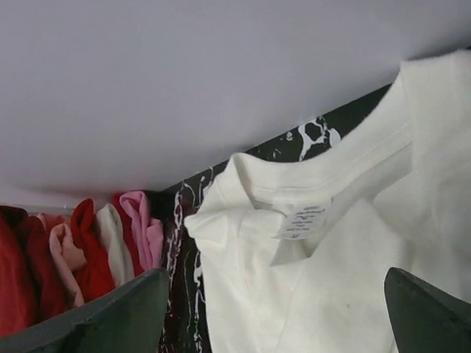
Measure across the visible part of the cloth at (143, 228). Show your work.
Physical size ≈ 3.6 cm
Edge pixels: (133, 232), (160, 223)
Size in pixels = √((160 − 133)² + (232 − 223)²) = 28 px
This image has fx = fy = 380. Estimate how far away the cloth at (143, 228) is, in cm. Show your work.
Distance = focal length × physical size ÷ size in pixels = 380 × 3.6 ÷ 28 = 48.9 cm
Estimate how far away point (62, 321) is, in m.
0.09
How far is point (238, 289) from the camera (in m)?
0.27
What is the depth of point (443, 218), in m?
0.15
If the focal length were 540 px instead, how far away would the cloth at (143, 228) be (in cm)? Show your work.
Distance = focal length × physical size ÷ size in pixels = 540 × 3.6 ÷ 28 = 69.4 cm
